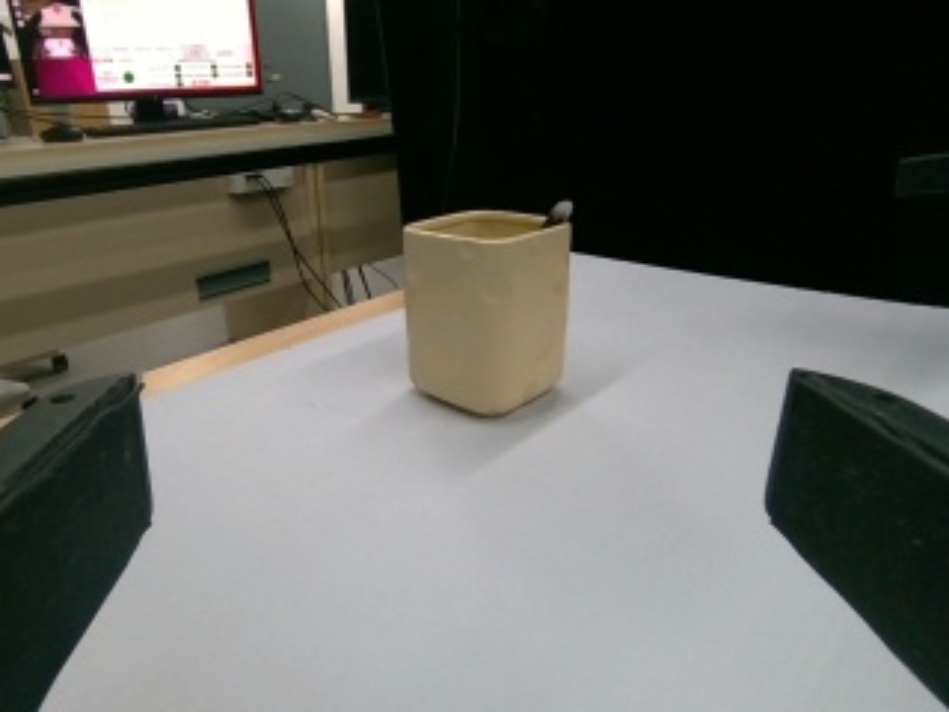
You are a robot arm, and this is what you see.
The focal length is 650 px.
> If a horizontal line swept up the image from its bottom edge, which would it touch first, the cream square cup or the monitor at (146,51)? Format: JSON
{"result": "the cream square cup"}
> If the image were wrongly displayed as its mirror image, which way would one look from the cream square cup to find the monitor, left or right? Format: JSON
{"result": "right"}
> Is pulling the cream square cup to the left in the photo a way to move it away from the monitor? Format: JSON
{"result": "no"}
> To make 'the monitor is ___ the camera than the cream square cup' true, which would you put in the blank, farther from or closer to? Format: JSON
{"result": "farther from"}
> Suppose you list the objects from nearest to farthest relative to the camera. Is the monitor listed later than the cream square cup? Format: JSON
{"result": "yes"}
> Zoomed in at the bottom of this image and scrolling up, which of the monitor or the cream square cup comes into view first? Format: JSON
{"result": "the cream square cup"}
